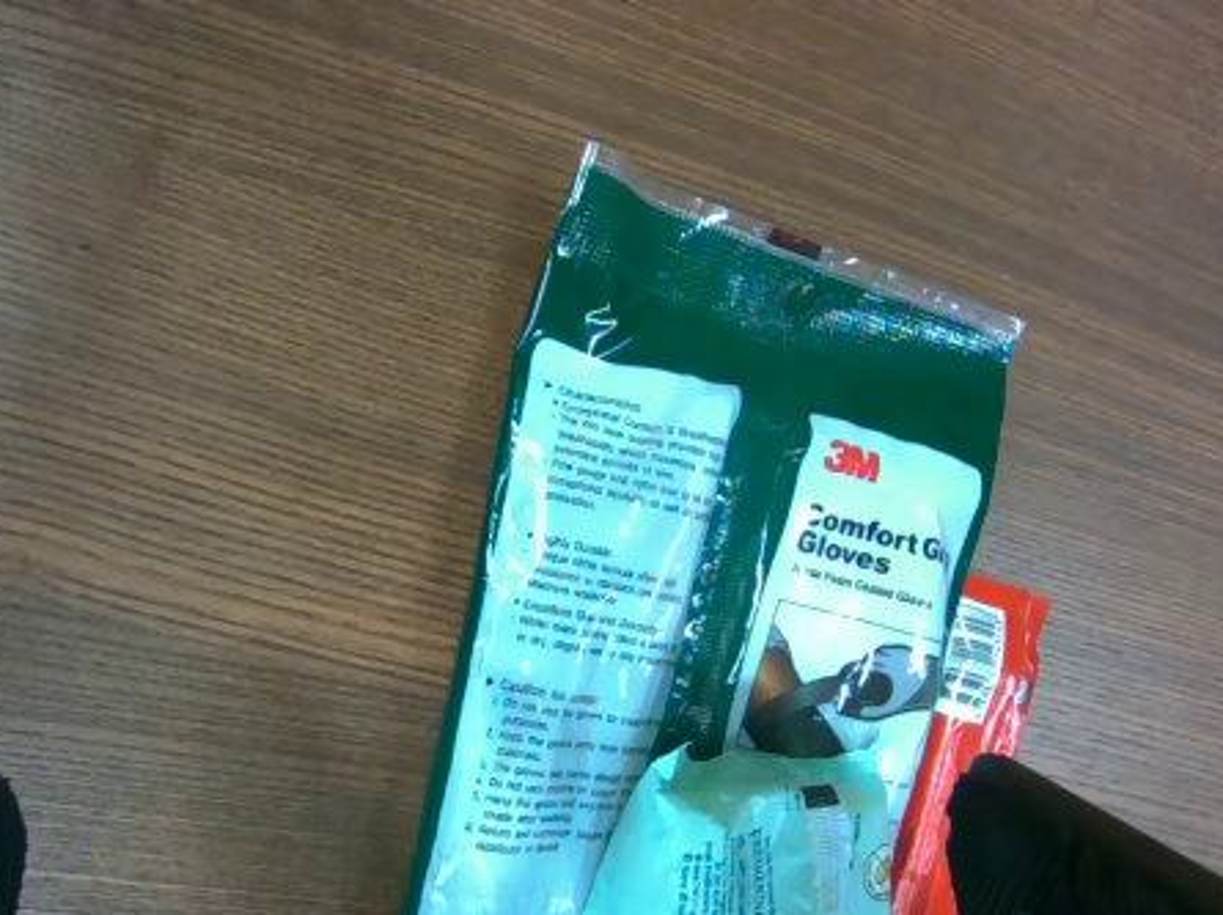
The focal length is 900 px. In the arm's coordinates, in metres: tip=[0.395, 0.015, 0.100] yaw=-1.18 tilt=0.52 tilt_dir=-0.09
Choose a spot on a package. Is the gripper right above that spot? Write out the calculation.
Package: at (757, 408)
Spot straight below the gripper: (361, 646)
Offset right in the picture ~ 0.091 m
Offset up in the picture ~ 0.056 m
Picture right, in the arm's axes = (cos(yaw), sin(yaw)) = (cos(-1.18), sin(-1.18)) = (0.381, -0.925)
Picture up, in the arm's axes = (-sin(yaw), cos(yaw)) = (0.925, 0.381)
Move = offset right * picture right + offset up * picture up = 0.091 * (0.381, -0.925) + 0.056 * (0.925, 0.381) = (0.086, -0.063) m
Target = tip + move = (0.395, 0.015) + (0.086, -0.063) = (0.481, -0.048) m
Distance to move = sqrt(0.086**2 + (-0.063)**2) = 0.107 m
Lined up (within 0.02 m)? 0.107 >= 0.02, so no
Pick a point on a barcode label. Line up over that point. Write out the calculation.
Barcode label: at (977, 630)
Spot straight below the gripper: (361, 646)
Offset right in the picture ~ 0.164 m
Offset up in the picture ~ 0.001 m
Picture right, in the arm's axes = (cos(yaw), sin(yaw)) = (cos(-1.18), sin(-1.18)) = (0.381, -0.925)
Picture up, in the arm's axes = (-sin(yaw), cos(yaw)) = (0.925, 0.381)
Move = offset right * picture right + offset up * picture up = 0.164 * (0.381, -0.925) + 0.001 * (0.925, 0.381) = (0.063, -0.151) m
Target = tip + move = (0.395, 0.015) + (0.063, -0.151) = (0.458, -0.136) m
Distance to move = sqrt(0.063**2 + (-0.151)**2) = 0.164 m
Lined up before the move (within 0.02 m)? 0.164 >= 0.02, so no
